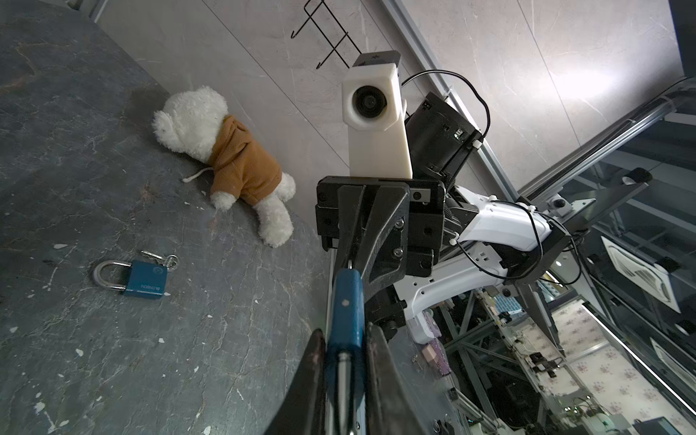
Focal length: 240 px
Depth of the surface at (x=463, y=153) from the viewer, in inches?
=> About 9.9 inches.
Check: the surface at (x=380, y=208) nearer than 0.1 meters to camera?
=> Nope.
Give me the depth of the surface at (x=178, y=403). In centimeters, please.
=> About 23.9 centimeters.
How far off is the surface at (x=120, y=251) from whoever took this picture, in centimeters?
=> About 28.0 centimeters.
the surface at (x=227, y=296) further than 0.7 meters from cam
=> Nope.
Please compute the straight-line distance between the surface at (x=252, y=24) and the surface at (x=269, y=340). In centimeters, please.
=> About 60.0 centimeters.
